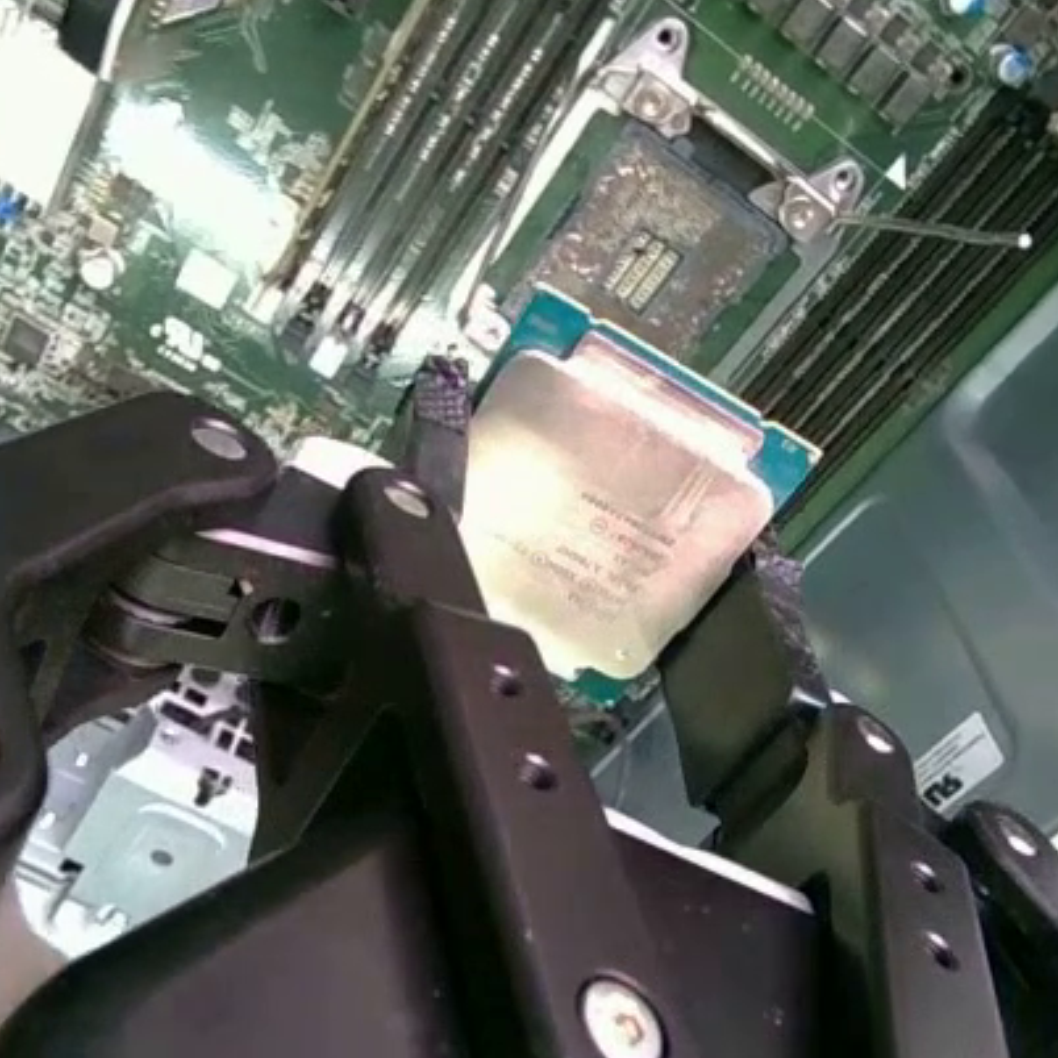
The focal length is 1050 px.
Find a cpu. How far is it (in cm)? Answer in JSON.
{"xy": [630, 493], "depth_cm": 14.1}
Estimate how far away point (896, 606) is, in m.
0.27
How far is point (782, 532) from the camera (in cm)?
31.4
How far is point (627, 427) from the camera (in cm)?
13.6
